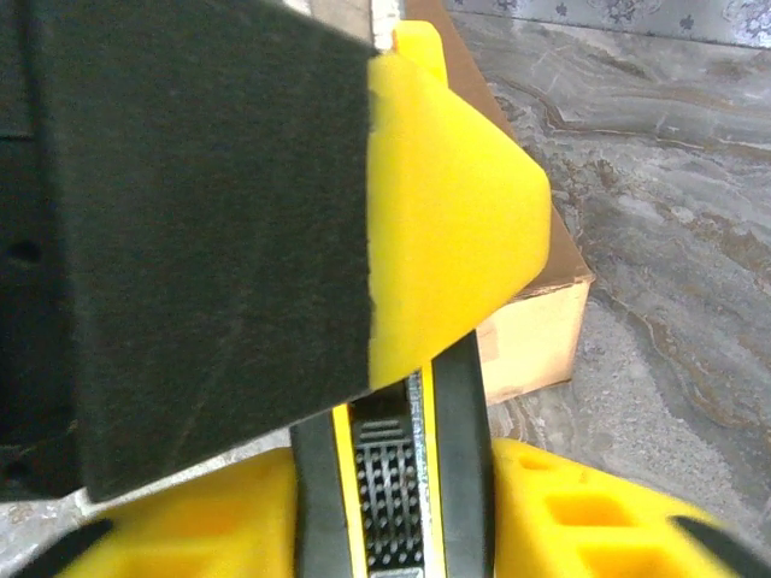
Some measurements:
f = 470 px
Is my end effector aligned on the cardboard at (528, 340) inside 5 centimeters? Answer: No.
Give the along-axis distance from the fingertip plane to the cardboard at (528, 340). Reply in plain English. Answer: The along-axis distance from the fingertips to the cardboard at (528, 340) works out to 12.7 centimeters.
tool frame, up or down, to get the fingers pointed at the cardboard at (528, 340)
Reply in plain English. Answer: To aim directly at the cardboard at (528, 340), the end effector must shift, in its own frame, down.
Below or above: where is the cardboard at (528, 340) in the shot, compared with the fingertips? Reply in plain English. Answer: In the shot, the cardboard at (528, 340) is above the fingertips.
